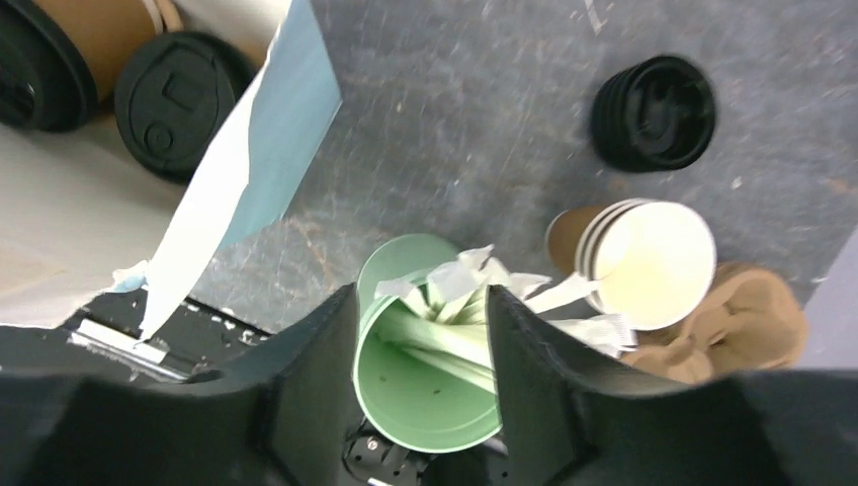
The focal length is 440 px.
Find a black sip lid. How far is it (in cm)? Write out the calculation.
Position in the image: (186, 76)
Edges: (136, 158), (211, 35)
Size in pixels = sqrt((211 - 136)**2 + (158 - 35)**2) = 144 px
Physical size ~ 8.0 cm
Depth = focal length * physical size / size in pixels = 440 * 8.0 / 144 = 24.4 cm
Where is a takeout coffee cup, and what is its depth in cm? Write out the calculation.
Position in the image: (635, 243)
Edges: (622, 201), (645, 329)
Size in pixels = sqrt((645 - 622)**2 + (329 - 201)**2) = 130 px
Physical size ~ 8.9 cm
Depth = focal length * physical size / size in pixels = 440 * 8.9 / 130 = 30.1 cm
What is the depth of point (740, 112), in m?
0.41
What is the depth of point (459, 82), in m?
0.37
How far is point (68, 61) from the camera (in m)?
0.23
